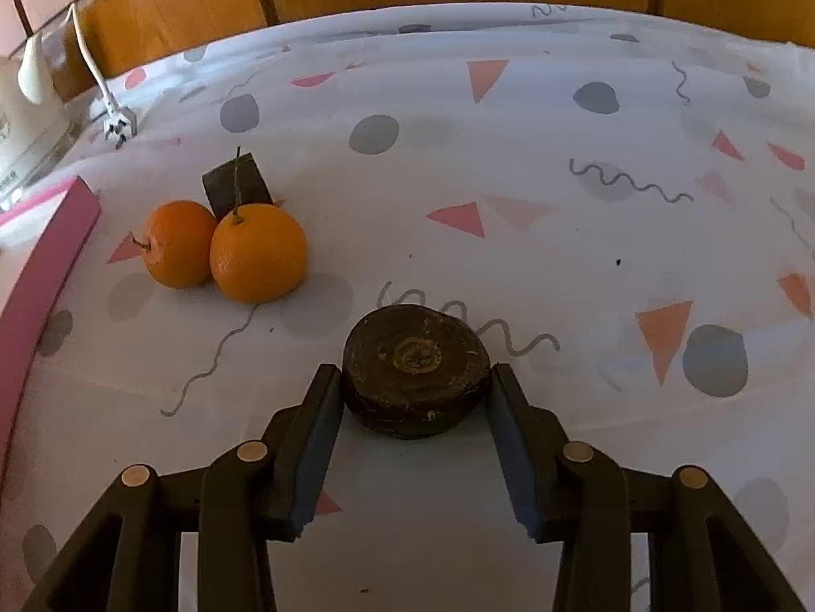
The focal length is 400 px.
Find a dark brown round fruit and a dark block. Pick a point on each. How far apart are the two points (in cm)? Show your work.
Dark brown round fruit: at (416, 367), depth ≈ 10.8 cm
Dark block: at (253, 185), depth ≈ 16.5 cm
Offset across the image ≈ 9.5 cm
Depth offset = 16.5 - 10.8 = 5.7 cm
Total distance = √(offset across the image² + depth offset²) = √(9.5² + 5.7²) = 11.1 cm
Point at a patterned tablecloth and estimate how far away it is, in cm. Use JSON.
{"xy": [653, 235], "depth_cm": 15.4}
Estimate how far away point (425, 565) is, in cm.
8.9
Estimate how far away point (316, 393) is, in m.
0.099
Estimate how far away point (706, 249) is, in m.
0.145
